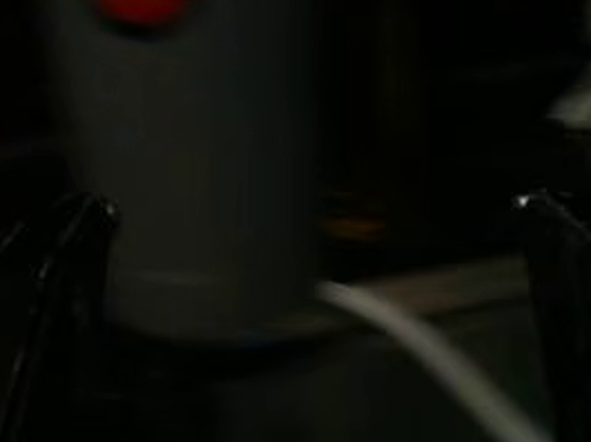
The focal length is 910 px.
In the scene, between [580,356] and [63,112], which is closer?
[580,356]

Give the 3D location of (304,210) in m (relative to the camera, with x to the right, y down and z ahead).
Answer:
(0.003, -0.005, 0.403)

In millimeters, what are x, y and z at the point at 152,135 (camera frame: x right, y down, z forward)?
(-55, -33, 346)

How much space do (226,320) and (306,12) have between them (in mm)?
133

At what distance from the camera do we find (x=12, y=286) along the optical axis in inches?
3.07

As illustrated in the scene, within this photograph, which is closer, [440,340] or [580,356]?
[580,356]

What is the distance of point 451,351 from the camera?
1.352ft

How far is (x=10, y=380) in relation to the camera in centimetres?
7.0

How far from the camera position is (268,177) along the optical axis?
0.377 metres

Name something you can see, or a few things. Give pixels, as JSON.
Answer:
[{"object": "grey water dispenser", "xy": [166, 32]}]

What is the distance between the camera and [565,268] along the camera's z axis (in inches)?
3.69

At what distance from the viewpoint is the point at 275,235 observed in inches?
15.36

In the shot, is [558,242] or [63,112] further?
[63,112]

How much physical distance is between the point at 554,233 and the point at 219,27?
0.259 m

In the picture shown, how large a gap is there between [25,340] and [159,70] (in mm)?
274

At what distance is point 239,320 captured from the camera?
39.1 centimetres

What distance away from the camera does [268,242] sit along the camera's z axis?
389mm
